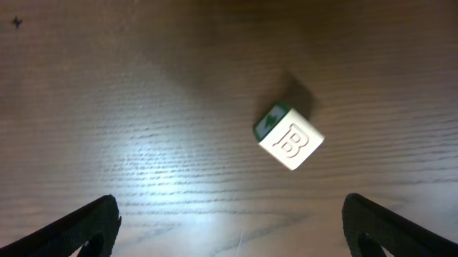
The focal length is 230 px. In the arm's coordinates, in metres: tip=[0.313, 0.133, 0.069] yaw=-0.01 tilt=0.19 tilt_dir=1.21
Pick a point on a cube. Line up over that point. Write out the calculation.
Cube: pixel (288, 138)
Where the gripper would land: (220, 147)
Error right in the picture ~ 0.041 m
Error up in the picture ~ 0.015 m
Picture right, in the arm's axes = (cos(yaw), sin(yaw)) = (cos(-0.01), sin(-0.01)) = (1.000, -0.010)
Picture up, in the arm's axes = (-sin(yaw), cos(yaw)) = (0.010, 1.000)
Move = error right * picture right + error up * picture up = 0.041 * (1.000, -0.010) + 0.015 * (0.010, 1.000) = (0.041, 0.015) m
New position = tip + move = (0.313, 0.133) + (0.041, 0.015) = (0.354, 0.148) m
Distance to move = sqrt(0.041**2 + 0.015**2) = 0.044 m
Already lined up (within 0.02 m)? 0.044 >= 0.02, so no
